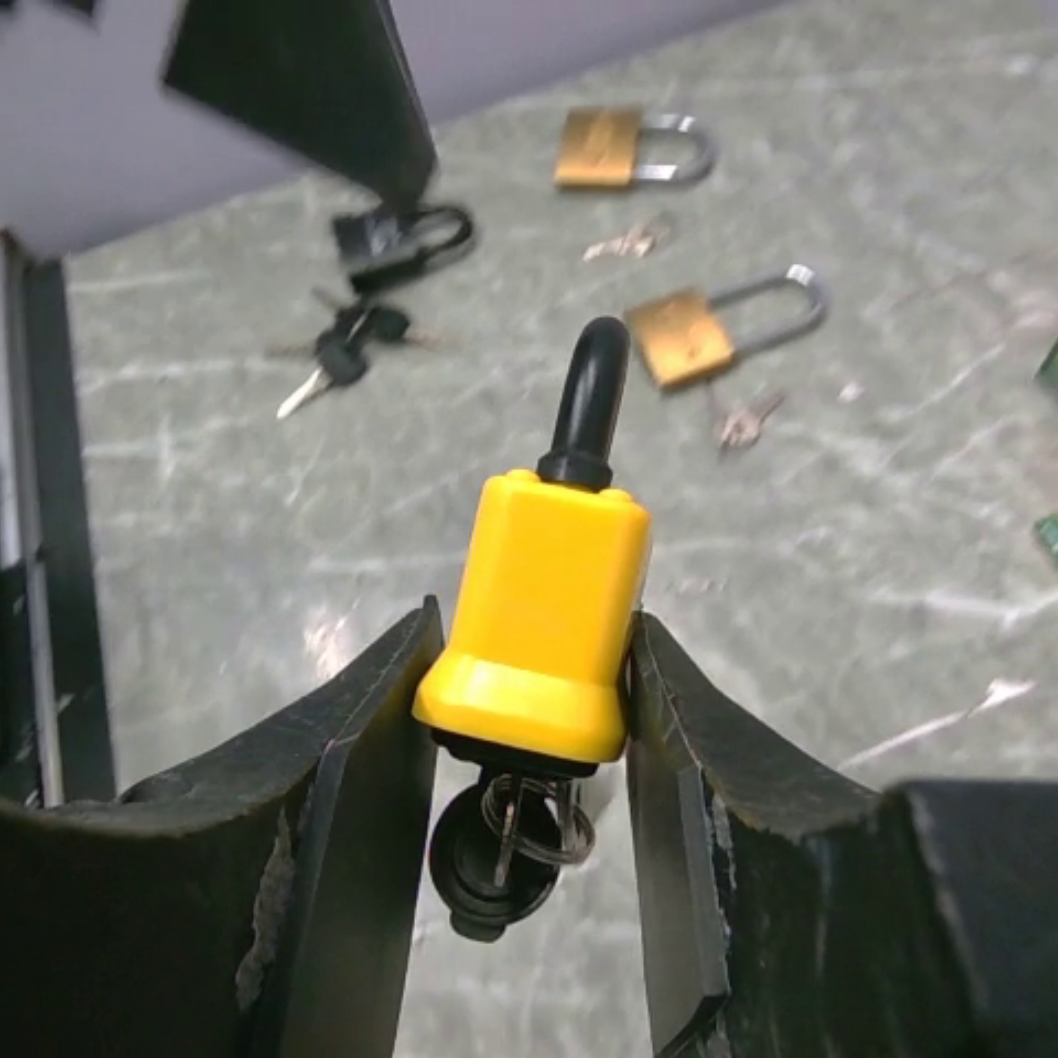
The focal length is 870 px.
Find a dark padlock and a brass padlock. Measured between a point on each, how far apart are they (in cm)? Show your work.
Dark padlock: at (386, 247), depth ≈ 54.0 cm
Brass padlock: at (686, 347), depth ≈ 49.1 cm
Offset in the image plane ≈ 19.4 cm
Depth offset = 54.0 - 49.1 = 4.9 cm
Distance = √(offset in the image plane² + depth offset²) = √(19.4² + 4.9²) = 20.0 cm
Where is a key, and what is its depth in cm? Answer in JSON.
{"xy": [342, 364], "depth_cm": 52.4}
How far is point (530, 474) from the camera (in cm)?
11.9
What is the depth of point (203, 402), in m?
0.534
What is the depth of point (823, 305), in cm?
50.8
